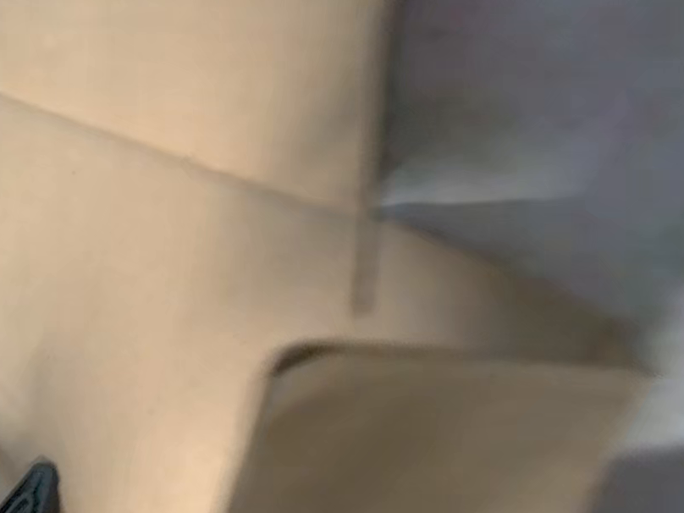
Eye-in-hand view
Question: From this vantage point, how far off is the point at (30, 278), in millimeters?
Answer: around 207 mm

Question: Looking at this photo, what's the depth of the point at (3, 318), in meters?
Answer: around 0.234 m

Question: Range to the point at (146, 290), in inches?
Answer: around 5.6 in

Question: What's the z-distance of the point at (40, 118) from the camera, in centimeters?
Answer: around 18.5 cm

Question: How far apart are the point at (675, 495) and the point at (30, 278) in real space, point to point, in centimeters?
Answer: around 20.7 cm

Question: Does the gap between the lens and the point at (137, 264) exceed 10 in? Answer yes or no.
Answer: no

